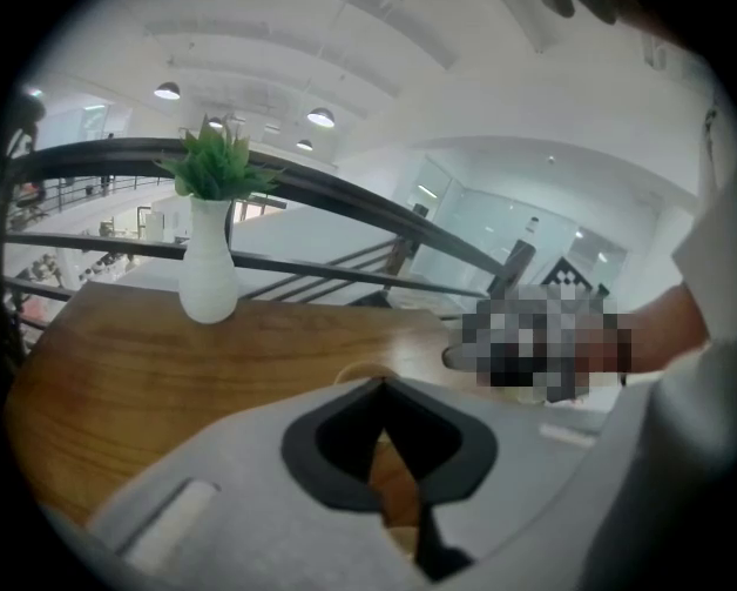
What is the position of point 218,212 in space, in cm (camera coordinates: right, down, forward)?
(-21.3, -11.6, 19.5)

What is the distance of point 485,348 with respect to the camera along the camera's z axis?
17.0 cm

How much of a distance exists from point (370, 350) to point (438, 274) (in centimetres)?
378.0

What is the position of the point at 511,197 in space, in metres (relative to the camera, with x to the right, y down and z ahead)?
(2.747, -1.888, 2.571)

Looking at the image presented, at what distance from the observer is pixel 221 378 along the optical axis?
0.636ft

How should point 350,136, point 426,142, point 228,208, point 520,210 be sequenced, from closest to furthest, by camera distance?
point 228,208, point 426,142, point 520,210, point 350,136

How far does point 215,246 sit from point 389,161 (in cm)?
383.6

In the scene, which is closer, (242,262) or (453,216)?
(242,262)

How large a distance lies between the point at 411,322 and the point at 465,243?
426mm

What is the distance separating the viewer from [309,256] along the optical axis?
1917mm

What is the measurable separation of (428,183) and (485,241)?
169.4 centimetres

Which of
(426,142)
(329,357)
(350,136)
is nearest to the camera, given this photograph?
(329,357)

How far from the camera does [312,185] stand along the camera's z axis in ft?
1.110

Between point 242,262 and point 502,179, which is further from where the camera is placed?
point 502,179

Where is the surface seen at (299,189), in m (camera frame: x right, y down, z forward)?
(-0.149, -0.227, 0.335)

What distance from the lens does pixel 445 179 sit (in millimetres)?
3301

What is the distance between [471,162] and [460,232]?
159.9 cm

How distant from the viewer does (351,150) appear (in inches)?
161.83

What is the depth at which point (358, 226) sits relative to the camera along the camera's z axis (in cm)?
201.9

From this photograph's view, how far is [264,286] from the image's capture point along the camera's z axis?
186.9 centimetres

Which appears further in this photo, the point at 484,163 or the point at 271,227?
the point at 484,163

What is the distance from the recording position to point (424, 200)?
3.444 m

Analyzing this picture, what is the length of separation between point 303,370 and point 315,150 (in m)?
6.815
